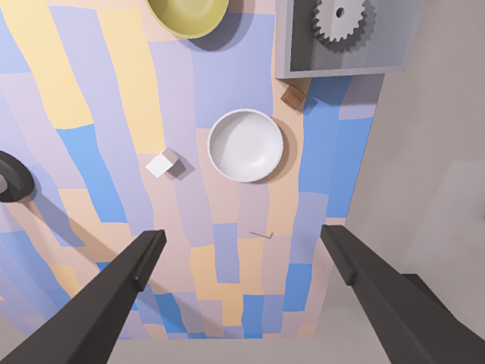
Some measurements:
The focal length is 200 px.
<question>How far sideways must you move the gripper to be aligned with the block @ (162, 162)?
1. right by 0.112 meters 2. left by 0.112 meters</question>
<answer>2</answer>
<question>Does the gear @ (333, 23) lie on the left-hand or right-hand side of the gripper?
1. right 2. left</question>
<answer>1</answer>
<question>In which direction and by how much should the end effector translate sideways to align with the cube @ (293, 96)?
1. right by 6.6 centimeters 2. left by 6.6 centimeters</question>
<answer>1</answer>
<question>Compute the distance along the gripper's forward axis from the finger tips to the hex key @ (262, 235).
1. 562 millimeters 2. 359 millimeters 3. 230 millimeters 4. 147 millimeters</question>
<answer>3</answer>
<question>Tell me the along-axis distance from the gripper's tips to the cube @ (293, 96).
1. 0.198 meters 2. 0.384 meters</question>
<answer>1</answer>
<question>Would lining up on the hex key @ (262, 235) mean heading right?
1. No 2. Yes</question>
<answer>2</answer>
